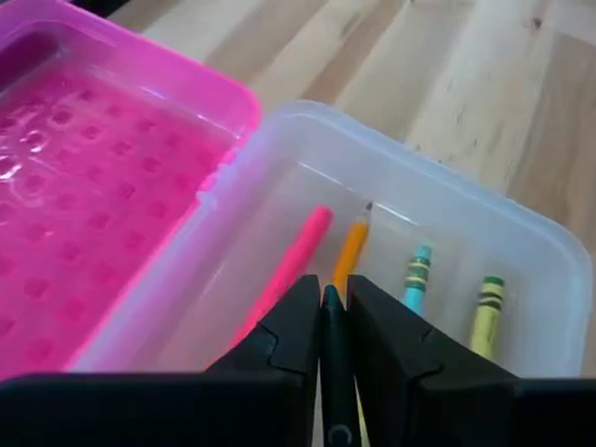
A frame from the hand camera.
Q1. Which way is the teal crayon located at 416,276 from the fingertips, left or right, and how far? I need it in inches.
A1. Right 1.4 inches.

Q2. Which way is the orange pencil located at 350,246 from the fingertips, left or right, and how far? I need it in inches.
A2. Right 0.4 inches.

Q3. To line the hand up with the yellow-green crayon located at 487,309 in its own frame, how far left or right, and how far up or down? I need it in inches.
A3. Right 2.6 inches / down 1.3 inches.

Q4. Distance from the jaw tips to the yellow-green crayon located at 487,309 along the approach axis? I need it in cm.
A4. 4.6 centimetres.

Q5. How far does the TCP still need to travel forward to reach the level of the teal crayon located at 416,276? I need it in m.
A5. 0.050 metres.

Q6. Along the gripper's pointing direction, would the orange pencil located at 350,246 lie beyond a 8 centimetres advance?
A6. No.

